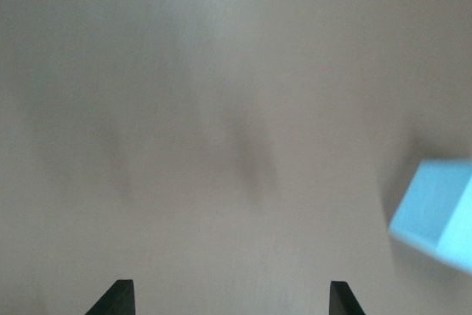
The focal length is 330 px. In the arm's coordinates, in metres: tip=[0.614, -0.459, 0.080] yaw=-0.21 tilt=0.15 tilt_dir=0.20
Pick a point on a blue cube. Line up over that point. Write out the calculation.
Blue cube: pixel (458, 214)
Going straight down, the gripper lands at: (223, 253)
Gap right in the image ~ 0.148 m
Gap up in the image ~ 0.033 m
Image right, in the arm's axes = (cos(yaw), sin(yaw)) = (cos(-0.21), sin(-0.21)) = (0.978, -0.208)
Image up, in the arm's axes = (-sin(yaw), cos(yaw)) = (0.208, 0.978)
Move = gap right * image right + gap up * image up = 0.148 * (0.978, -0.208) + 0.033 * (0.208, 0.978) = (0.152, 0.001) m
New position = tip + move = (0.614, -0.459) + (0.152, 0.001) = (0.766, -0.458) m
Distance to move = sqrt(0.152**2 + 0.001**2) = 0.152 m
Lined up to begin with (within 0.02 m)? 0.152 >= 0.02, so no
